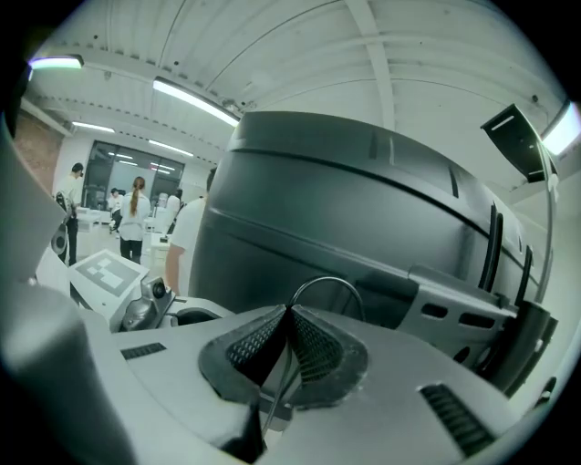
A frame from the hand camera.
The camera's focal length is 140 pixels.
Prompt: In terms of distance from the camera, does pixel column 269, row 152 exceed pixel column 410, row 186? Write 1 for yes and 0 for no.
Response: 1

Prompt: need distance pixel column 410, row 186 to pixel column 304, row 234
Tell me briefly.
Response: Best guess: 160 millimeters.

Prompt: please estimate depth for pixel column 309, row 212
Tell me briefly.
Response: Around 176 millimeters.

Prompt: Depth comparison between pixel column 411, row 229 and pixel column 368, row 131: which is farther? Tell me briefly.
Response: Pixel column 368, row 131 is farther.

Prompt: Find the distance between pixel column 299, row 253 and the camera. Tell me briefly.
Response: Depth: 174 millimeters.

Prompt: Roughly how far is pixel column 299, row 253 from pixel column 269, row 152 in the actual scene? Tell me briefly.
Response: It's about 158 millimeters.

